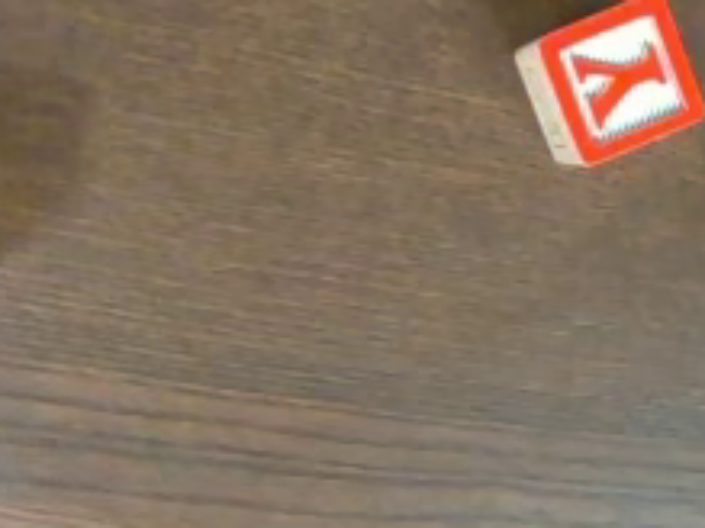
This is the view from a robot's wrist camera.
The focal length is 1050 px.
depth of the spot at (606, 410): 264 mm
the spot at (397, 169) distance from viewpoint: 257 mm
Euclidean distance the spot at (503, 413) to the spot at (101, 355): 101 mm
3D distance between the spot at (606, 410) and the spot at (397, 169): 81 mm
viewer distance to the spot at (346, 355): 262 mm
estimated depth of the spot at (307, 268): 260 mm
